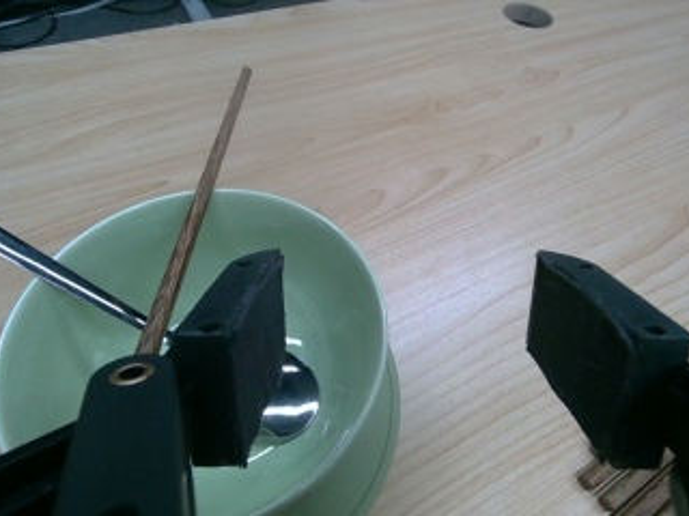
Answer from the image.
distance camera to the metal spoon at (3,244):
151 millimeters.
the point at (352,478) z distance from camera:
187 millimeters.
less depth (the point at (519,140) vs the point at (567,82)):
The point at (519,140).
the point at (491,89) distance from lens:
366 millimeters.
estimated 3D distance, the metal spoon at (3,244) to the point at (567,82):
401 millimeters.
